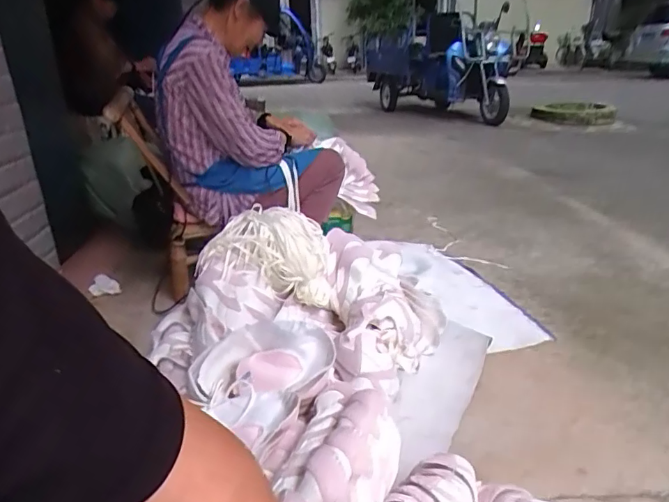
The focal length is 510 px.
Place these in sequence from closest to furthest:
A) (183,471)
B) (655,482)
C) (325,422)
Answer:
(183,471)
(325,422)
(655,482)

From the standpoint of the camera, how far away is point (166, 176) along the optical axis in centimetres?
140.2

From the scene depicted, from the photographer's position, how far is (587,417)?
3.472 ft

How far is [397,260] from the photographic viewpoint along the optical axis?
48.09 inches

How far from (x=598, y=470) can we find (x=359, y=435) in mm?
594

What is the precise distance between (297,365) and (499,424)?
0.492 m

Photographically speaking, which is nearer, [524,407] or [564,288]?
[524,407]

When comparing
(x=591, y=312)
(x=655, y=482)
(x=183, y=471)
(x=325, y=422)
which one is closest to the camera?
(x=183, y=471)

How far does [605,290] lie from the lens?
4.991 feet

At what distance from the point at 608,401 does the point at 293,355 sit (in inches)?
30.54

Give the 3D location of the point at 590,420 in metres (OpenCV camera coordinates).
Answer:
(0.531, 0.351, 1.053)

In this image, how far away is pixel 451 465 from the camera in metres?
0.788

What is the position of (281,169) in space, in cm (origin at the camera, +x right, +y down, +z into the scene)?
(-15.2, -23.1, 144.5)

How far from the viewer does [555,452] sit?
0.973 meters

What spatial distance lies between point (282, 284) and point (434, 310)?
415mm

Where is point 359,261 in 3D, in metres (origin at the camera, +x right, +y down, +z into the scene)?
(0.057, 0.025, 1.165)

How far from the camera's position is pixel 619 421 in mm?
1070

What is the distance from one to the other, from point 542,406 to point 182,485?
1.035 metres

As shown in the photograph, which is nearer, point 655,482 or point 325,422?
point 325,422

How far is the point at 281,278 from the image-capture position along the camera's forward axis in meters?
1.157

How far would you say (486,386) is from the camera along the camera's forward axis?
1.179 m

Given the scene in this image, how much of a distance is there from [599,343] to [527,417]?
42.7 centimetres

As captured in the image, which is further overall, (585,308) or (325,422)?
(585,308)
